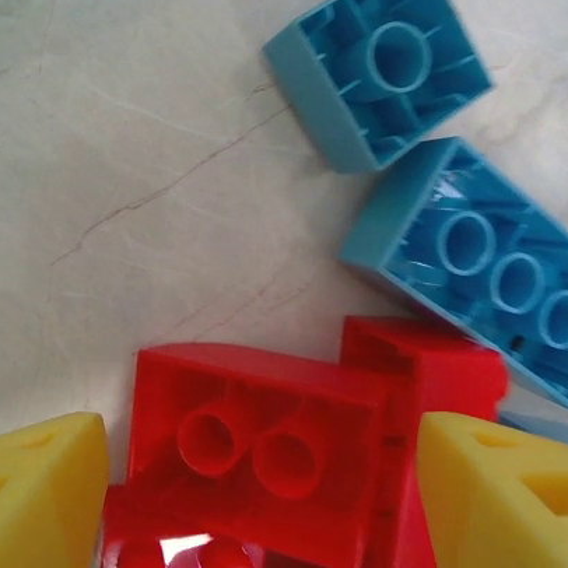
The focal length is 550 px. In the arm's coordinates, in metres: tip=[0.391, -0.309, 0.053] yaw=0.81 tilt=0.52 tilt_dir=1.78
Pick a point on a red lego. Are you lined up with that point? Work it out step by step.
Red lego: at (224, 407)
Going straight down, the gripper lands at: (256, 435)
Error right in the picture ≈ -0.005 m
Error up in the picture ≈ 0.005 m
Picture right, in the arm's axes = (cos(yaw), sin(yaw)) = (cos(0.81), sin(0.81)) = (0.689, 0.724)
Picture up, in the arm's axes = (-sin(yaw), cos(yaw)) = (-0.724, 0.689)
Move = error right * picture right + error up * picture up = -0.005 * (0.689, 0.724) + 0.005 * (-0.724, 0.689) = (-0.007, 0.000) m
Target = tip + move = (0.391, -0.309) + (-0.007, 0.000) = (0.384, -0.309) m
Length of the move = sqrt((-0.007)^2 + 0.000^2) = 0.007 m
Lined up (within 0.02 m)? 0.007 < 0.02, so yes
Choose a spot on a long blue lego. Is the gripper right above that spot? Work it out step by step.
Long blue lego: at (493, 263)
Going straight down, the gripper lands at: (256, 435)
Error right in the picture ≈ 0.054 m
Error up in the picture ≈ 0.028 m
Picture right, in the arm's axes = (cos(yaw), sin(yaw)) = (cos(0.81), sin(0.81)) = (0.689, 0.724)
Picture up, in the arm's axes = (-sin(yaw), cos(yaw)) = (-0.724, 0.689)
Move = error right * picture right + error up * picture up = 0.054 * (0.689, 0.724) + 0.028 * (-0.724, 0.689) = (0.017, 0.058) m
Target = tip + move = (0.391, -0.309) + (0.017, 0.058) = (0.408, -0.251) m
Length of the move = sqrt(0.017^2 + 0.058^2) = 0.060 m
Lined up (within 0.02 m)? 0.060 >= 0.02, so no
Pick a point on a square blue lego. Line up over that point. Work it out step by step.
Square blue lego: at (381, 59)
Going straight down, the gripper lands at: (256, 435)
Error right in the picture ≈ 0.030 m
Error up in the picture ≈ 0.070 m
Picture right, in the arm's axes = (cos(yaw), sin(yaw)) = (cos(0.81), sin(0.81)) = (0.689, 0.724)
Picture up, in the arm's axes = (-sin(yaw), cos(yaw)) = (-0.724, 0.689)
Move = error right * picture right + error up * picture up = 0.030 * (0.689, 0.724) + 0.070 * (-0.724, 0.689) = (-0.030, 0.070) m
Target = tip + move = (0.391, -0.309) + (-0.030, 0.070) = (0.361, -0.239) m
Length of the move = sqrt((-0.030)^2 + 0.070^2) = 0.076 m
Lined up already (within 0.02 m)? 0.076 >= 0.02, so no
